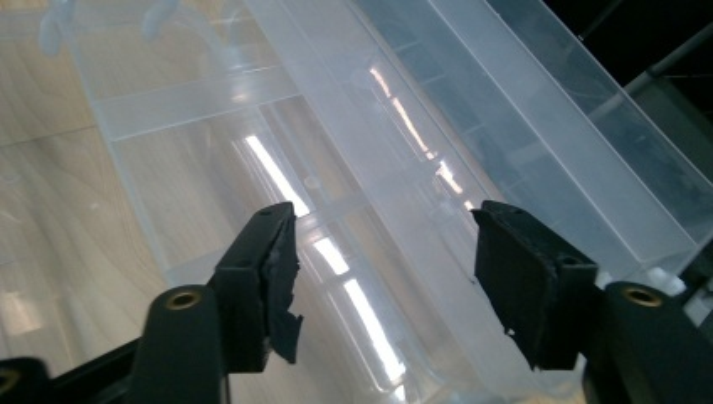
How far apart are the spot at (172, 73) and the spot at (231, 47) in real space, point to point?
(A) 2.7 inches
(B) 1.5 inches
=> (A) 2.7 inches
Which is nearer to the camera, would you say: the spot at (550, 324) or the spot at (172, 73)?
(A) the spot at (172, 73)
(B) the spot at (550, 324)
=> (B) the spot at (550, 324)
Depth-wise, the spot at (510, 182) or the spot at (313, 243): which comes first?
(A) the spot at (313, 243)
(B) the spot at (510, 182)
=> (A) the spot at (313, 243)
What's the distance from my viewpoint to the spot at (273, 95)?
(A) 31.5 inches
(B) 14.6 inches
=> (B) 14.6 inches
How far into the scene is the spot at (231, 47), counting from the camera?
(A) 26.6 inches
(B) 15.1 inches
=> (B) 15.1 inches
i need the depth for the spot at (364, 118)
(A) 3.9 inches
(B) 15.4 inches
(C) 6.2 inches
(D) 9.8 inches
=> (B) 15.4 inches
